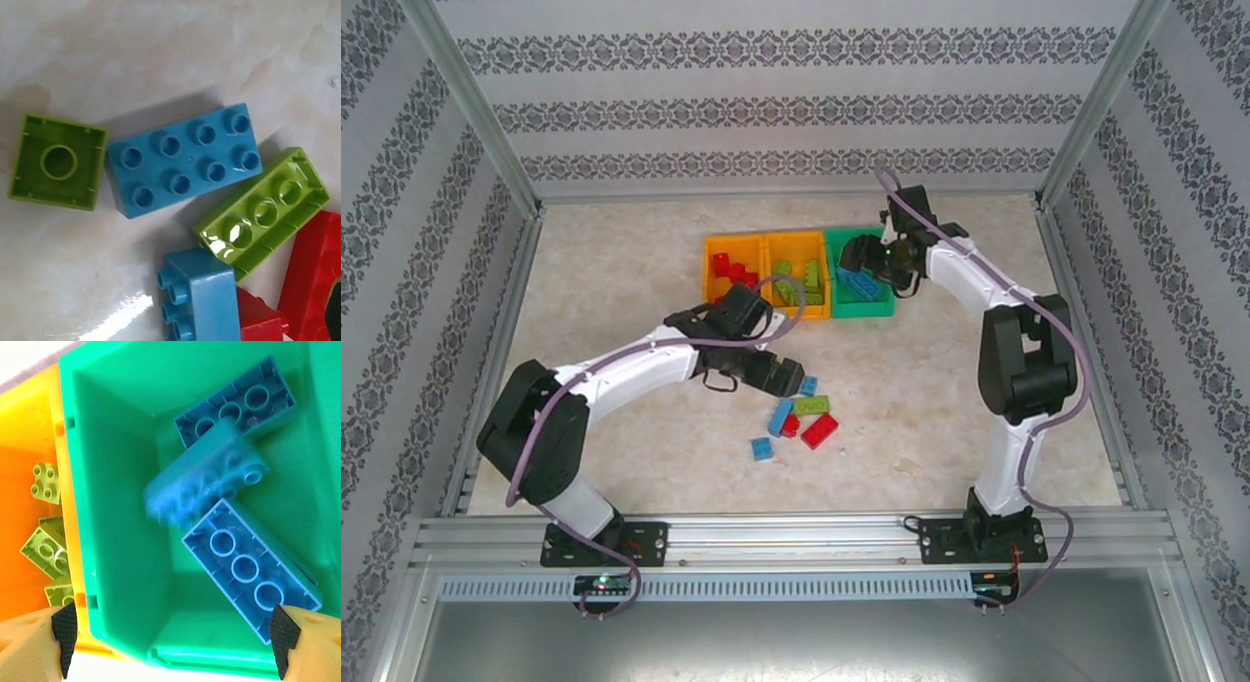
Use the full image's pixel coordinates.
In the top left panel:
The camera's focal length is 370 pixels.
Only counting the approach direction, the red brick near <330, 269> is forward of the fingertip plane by 6.4 centimeters.
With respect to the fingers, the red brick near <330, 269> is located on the right.
